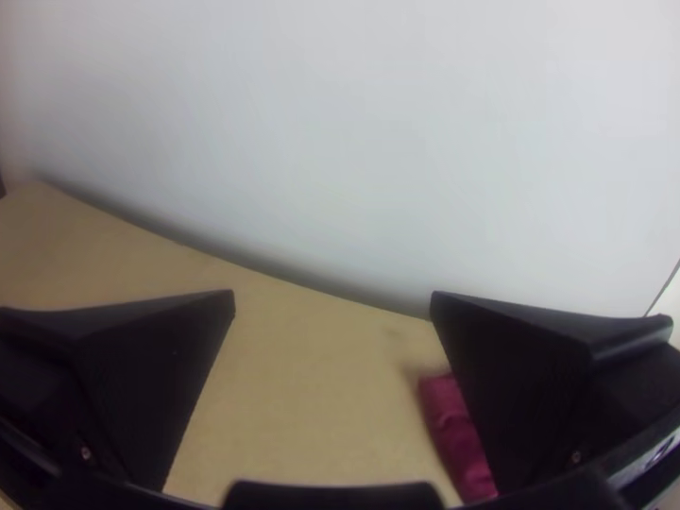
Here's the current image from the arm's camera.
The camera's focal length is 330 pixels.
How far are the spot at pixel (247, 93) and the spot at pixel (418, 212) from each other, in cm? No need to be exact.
32
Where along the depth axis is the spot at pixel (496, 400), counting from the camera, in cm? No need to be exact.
7
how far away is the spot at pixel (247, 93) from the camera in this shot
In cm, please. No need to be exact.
43
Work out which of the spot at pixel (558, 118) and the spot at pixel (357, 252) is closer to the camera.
spot at pixel (558, 118)
